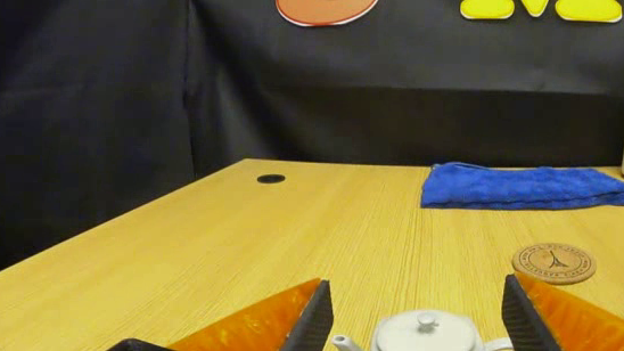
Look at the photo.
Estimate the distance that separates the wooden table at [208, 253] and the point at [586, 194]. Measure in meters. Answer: 0.496 m.
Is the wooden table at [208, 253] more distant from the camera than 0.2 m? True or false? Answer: True.
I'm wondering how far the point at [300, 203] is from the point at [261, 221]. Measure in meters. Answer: 0.079 m.
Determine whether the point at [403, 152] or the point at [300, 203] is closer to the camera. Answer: The point at [300, 203].
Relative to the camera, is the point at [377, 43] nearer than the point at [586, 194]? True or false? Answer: False.
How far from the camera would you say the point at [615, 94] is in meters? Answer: 0.467 m.
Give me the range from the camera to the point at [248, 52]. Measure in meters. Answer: 0.774 m.
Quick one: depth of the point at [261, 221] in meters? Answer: 0.471 m.
